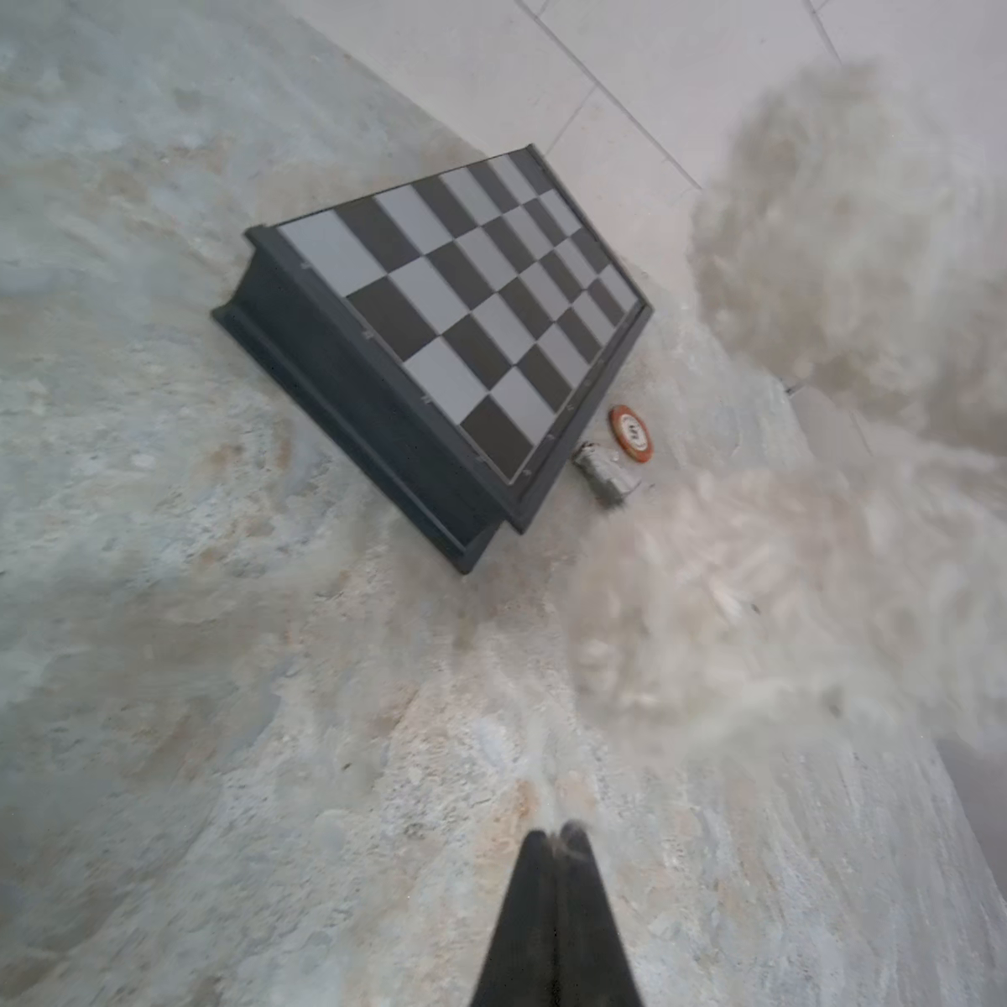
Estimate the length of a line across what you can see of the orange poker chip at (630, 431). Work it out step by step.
True span ~ 4.0 cm
Edge pixels: (617, 405), (646, 462)
Span in pixels = sqrt((646 - 617)**2 + (462 - 405)**2) = 64 px
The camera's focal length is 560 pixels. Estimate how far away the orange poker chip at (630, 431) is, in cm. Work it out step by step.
Depth = focal length * true span / span in pixels = 560 * 4.0 / 64 = 35.0 cm
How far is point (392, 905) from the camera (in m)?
0.164
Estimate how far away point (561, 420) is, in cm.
25.7
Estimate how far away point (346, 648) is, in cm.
18.5
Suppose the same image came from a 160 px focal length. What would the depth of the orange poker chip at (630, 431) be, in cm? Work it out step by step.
Depth = focal length * true span / span in pixels = 160 * 4.0 / 64 = 10.0 cm
